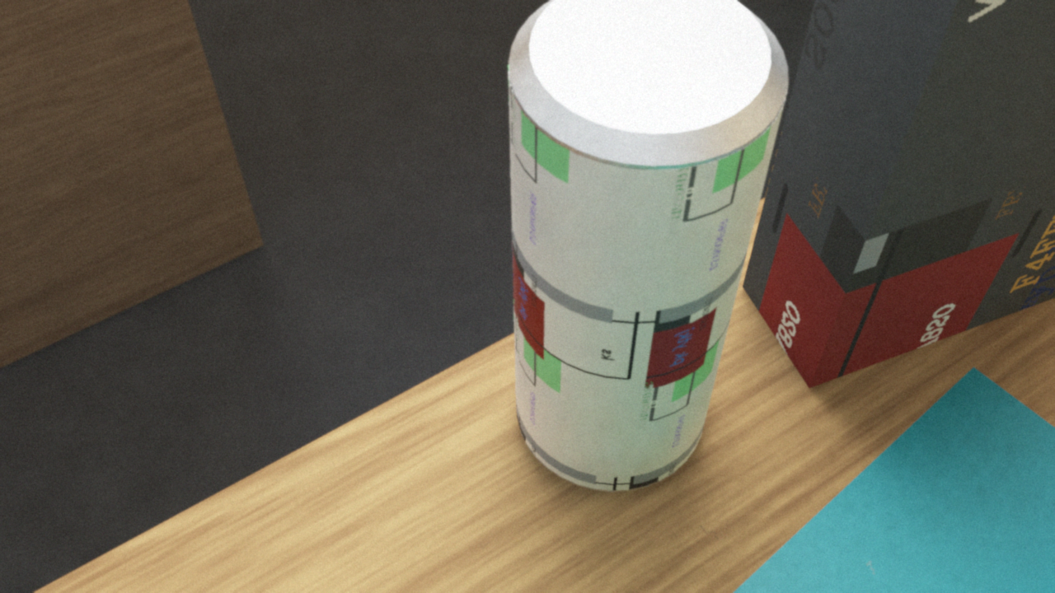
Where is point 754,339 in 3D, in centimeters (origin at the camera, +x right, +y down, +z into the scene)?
(6.8, 1.3, 32.7)

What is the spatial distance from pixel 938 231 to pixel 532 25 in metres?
0.12

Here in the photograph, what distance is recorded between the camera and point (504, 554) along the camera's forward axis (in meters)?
0.29

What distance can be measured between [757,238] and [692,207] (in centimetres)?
12.1

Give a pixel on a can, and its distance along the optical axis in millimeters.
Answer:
(632, 222), 205 millimeters

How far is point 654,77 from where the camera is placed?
7.88 inches

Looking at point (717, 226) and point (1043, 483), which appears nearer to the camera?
point (717, 226)

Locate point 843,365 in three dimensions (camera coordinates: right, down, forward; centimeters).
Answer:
(9.0, 2.0, 31.3)

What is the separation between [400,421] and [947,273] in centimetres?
15.5

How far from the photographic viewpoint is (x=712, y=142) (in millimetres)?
193

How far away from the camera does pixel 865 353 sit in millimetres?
313

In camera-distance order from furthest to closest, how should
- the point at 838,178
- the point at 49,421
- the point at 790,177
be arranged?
the point at 49,421 > the point at 790,177 > the point at 838,178

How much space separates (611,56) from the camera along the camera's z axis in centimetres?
20.3

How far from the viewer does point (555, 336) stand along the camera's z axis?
24.5 centimetres

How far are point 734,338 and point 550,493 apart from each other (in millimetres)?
76

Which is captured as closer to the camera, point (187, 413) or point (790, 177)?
point (790, 177)

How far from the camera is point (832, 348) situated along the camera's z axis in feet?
0.99

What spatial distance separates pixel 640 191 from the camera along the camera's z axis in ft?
0.65
